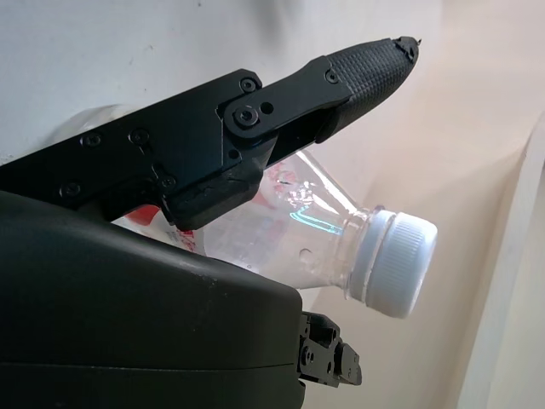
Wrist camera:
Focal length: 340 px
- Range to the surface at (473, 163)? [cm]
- 92.0 centimetres.
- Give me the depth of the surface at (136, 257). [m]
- 0.058 metres.
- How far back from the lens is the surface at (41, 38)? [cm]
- 15.4 centimetres.
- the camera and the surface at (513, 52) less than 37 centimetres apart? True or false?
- False.
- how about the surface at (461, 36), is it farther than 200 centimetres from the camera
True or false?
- False.
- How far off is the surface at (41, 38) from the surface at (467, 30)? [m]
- 1.097 metres.
